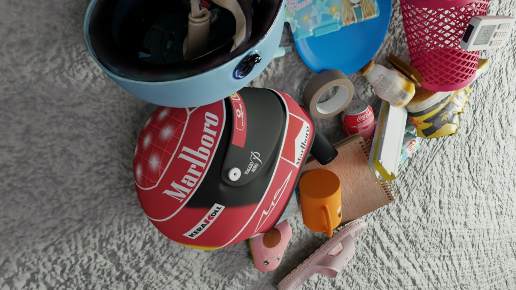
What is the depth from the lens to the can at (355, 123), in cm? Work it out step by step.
Opposite edges: (365, 100), (365, 141)
Actual size across the line of sight: about 8.1 cm
Size in the image = 141 - 100 = 41 px
Focal length: about 490 px
Distance = focal length * actual size / size in the image = 490 * 8.1 / 41 = 96.8 cm
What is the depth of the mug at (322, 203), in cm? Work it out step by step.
Opposite edges: (323, 169), (328, 237)
Actual size across the line of sight: about 13.0 cm
Size in the image = sqrt((328 - 323)^2 + (237 - 169)^2) = 68 px
Distance = focal length * actual size / size in the image = 490 * 13.0 / 68 = 93.7 cm
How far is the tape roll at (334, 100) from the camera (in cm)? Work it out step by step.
Opposite edges: (307, 109), (348, 78)
Actual size across the line of sight: about 9.5 cm
Size in the image = sqrt((348 - 307)^2 + (109 - 78)^2) = 51 px
Distance = focal length * actual size / size in the image = 490 * 9.5 / 51 = 91.3 cm
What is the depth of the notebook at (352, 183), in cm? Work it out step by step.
Opposite edges: (333, 144), (374, 210)
Actual size across the line of sight: about 15.8 cm
Size in the image = sqrt((374 - 333)^2 + (210 - 144)^2) = 78 px
Distance = focal length * actual size / size in the image = 490 * 15.8 / 78 = 99.3 cm
